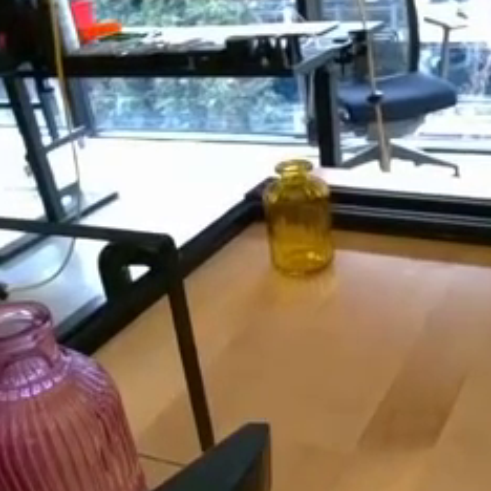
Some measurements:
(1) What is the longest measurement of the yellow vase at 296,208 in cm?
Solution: roughly 10.2 centimeters
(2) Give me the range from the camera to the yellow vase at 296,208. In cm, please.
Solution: roughly 60.9 centimeters
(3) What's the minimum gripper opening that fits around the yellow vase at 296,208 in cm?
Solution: roughly 5.9 centimeters
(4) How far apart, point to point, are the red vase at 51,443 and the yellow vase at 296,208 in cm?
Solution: roughly 38.8 centimeters
